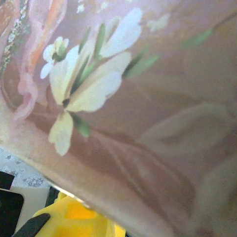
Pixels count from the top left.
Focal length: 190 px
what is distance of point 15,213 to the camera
about 15.9 cm

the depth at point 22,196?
about 16.5 cm

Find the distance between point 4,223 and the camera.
about 15.4 cm

